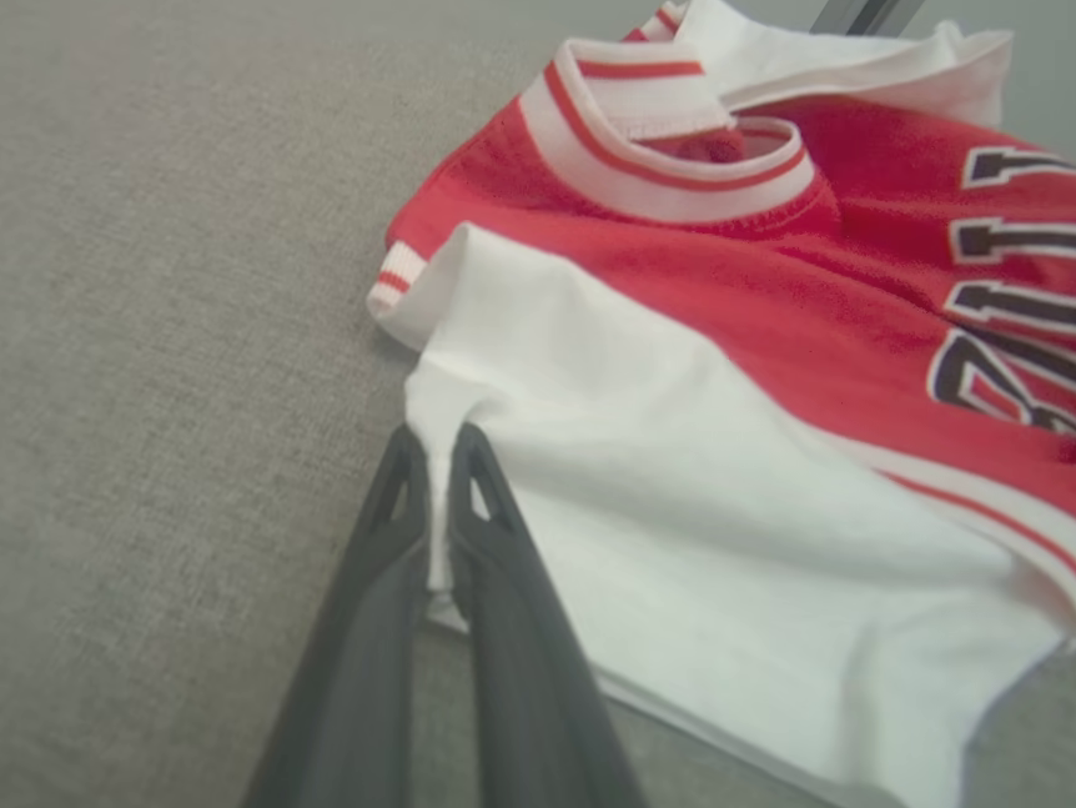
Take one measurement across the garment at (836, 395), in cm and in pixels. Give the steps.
Real size ≈ 15.3 cm
Endpoints: (555, 58), (1049, 651)
Size in the image = √((1049 − 555)² + (651 − 58)²) = 772 px
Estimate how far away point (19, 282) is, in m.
0.131
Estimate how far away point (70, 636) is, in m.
0.096
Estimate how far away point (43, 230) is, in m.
0.142
